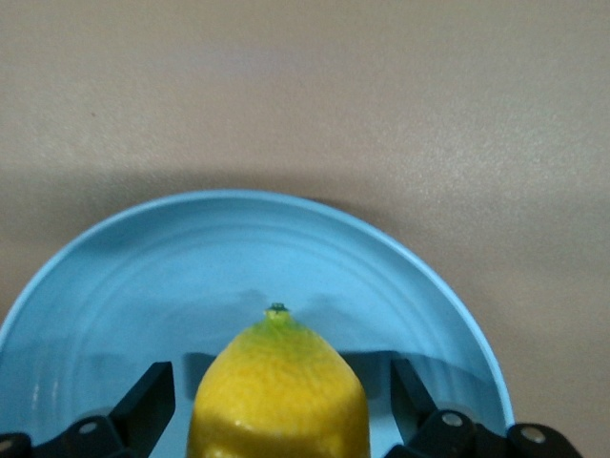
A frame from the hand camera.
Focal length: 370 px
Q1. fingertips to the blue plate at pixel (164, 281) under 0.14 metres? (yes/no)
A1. Yes

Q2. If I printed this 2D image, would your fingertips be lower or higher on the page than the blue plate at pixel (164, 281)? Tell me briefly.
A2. In the 2D image, the fingertips appear lower than the blue plate at pixel (164, 281).

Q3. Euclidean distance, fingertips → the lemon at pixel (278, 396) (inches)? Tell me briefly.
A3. Measured from the fingertips, the lemon at pixel (278, 396) is 2.5 inches away.

